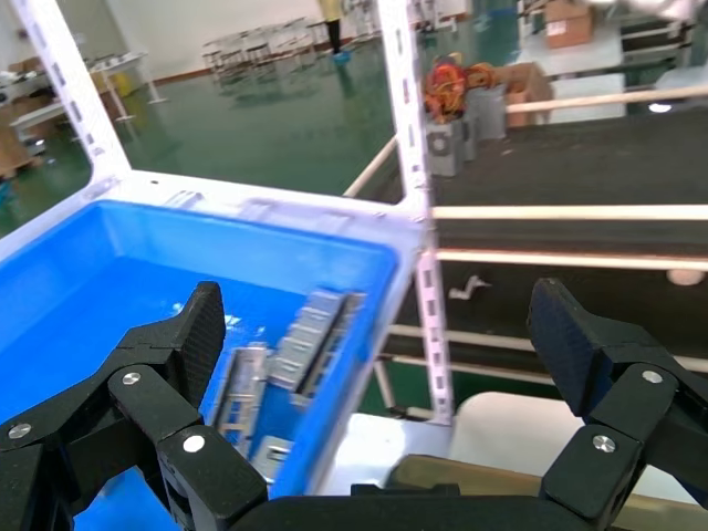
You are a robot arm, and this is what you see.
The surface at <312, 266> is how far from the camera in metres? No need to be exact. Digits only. 0.47
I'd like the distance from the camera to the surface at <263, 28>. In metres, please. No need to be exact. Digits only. 5.27
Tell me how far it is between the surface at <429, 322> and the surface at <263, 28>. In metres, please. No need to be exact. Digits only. 5.42
